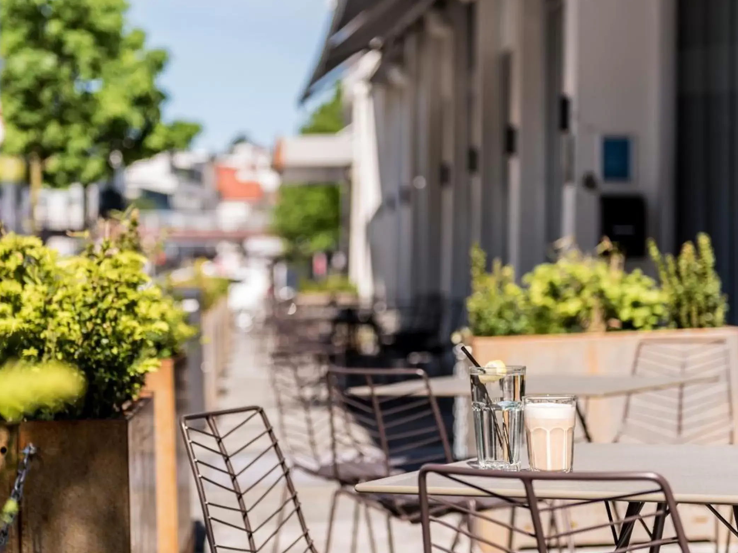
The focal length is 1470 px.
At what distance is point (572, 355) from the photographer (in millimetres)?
6835

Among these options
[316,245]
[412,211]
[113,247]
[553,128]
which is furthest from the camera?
[316,245]

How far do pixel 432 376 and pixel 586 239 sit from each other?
4.59 meters

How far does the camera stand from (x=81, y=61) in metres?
28.6

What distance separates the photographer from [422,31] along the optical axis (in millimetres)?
24459

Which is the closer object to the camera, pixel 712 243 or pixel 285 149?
pixel 712 243

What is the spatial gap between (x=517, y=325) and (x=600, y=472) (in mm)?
4768

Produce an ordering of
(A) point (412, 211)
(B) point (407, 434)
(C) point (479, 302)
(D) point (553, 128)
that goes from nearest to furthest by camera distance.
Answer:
1. (B) point (407, 434)
2. (C) point (479, 302)
3. (D) point (553, 128)
4. (A) point (412, 211)

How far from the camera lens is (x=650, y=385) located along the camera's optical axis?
17.0 ft

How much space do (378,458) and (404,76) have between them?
2139cm

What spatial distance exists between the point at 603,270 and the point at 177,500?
2.73m

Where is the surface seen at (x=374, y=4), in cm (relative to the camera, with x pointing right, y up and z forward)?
(5, 288, 1565)

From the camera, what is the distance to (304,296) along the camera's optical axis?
26816mm

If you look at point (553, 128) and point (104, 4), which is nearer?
point (553, 128)

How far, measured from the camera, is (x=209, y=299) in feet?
47.0

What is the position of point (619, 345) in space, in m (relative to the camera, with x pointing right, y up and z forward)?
(1.15, -0.32, 6.81)

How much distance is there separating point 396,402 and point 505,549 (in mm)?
8235

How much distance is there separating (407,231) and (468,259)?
22.2 feet

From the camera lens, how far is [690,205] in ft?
38.8

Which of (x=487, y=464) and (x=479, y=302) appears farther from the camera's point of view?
(x=479, y=302)

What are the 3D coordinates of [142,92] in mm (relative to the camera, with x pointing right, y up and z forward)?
(-4661, 3782, 30245)

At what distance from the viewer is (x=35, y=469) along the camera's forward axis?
141 inches

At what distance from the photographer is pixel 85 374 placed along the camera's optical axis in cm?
392
